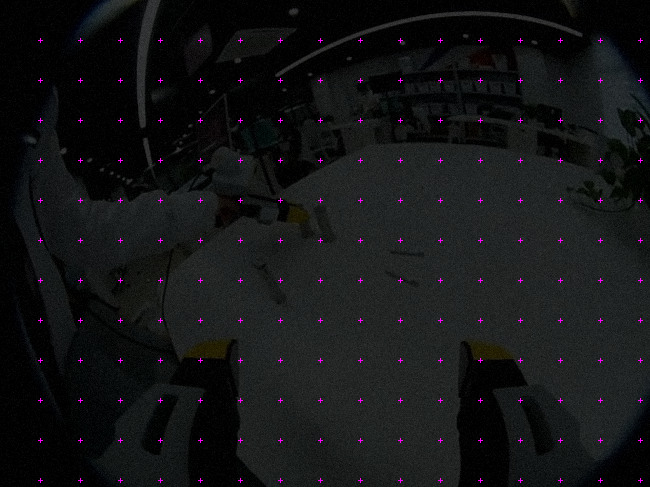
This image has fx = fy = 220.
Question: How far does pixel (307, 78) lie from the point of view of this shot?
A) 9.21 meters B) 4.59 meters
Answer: B)

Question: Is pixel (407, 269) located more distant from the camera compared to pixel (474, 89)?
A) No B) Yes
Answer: A)

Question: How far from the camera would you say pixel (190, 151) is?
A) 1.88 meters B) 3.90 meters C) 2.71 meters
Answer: B)

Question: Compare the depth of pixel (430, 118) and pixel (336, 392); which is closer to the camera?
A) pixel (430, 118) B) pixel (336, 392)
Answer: B)

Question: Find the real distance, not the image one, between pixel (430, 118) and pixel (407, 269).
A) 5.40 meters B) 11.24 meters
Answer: A)

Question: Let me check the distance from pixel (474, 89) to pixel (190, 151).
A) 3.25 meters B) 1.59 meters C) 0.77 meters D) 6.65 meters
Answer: D)

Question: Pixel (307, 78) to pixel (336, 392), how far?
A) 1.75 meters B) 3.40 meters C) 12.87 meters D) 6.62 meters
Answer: D)

